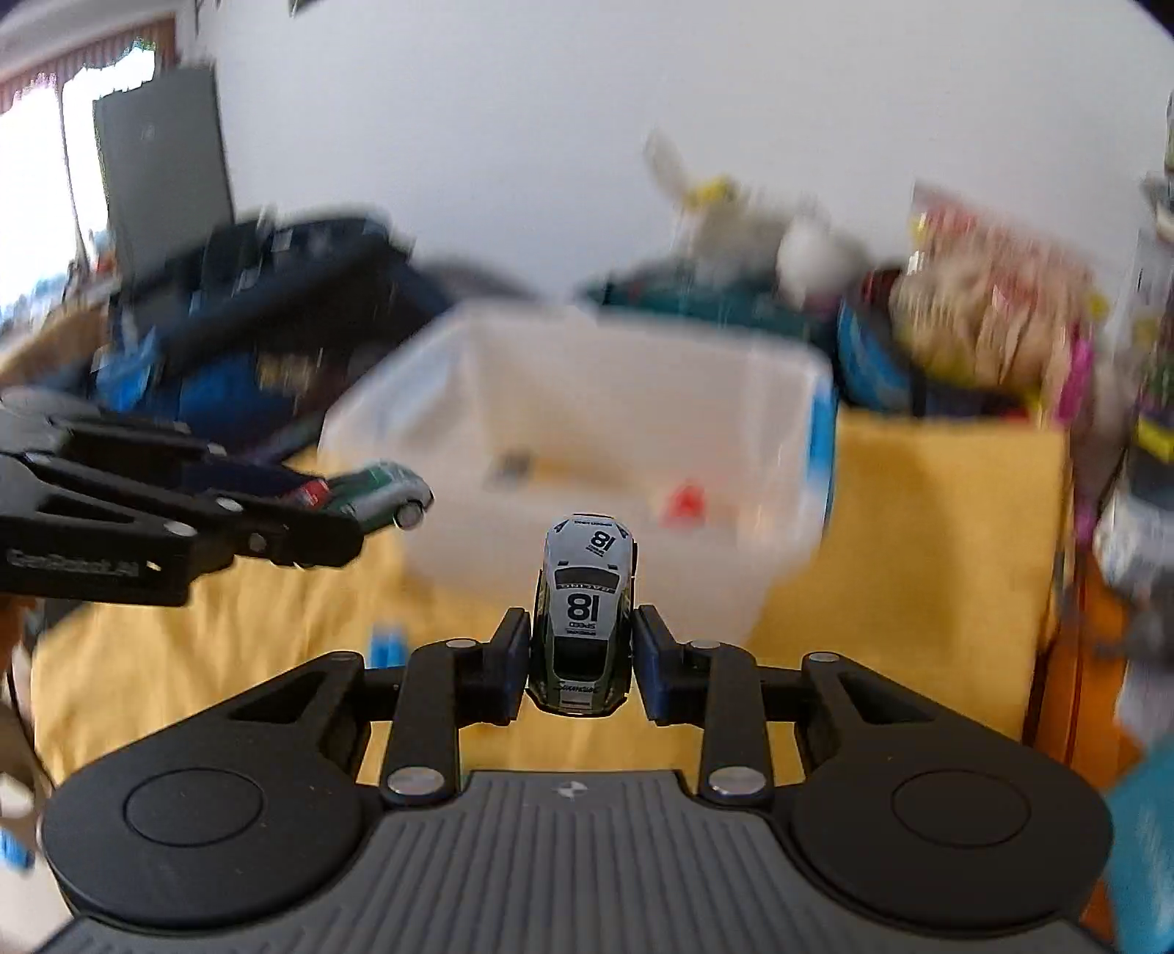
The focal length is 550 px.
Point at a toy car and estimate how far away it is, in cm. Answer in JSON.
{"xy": [580, 647], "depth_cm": 12.1}
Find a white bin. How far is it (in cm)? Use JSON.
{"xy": [633, 409], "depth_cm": 38.2}
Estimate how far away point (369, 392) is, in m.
0.31
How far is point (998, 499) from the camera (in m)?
0.31
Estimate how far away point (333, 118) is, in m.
1.04
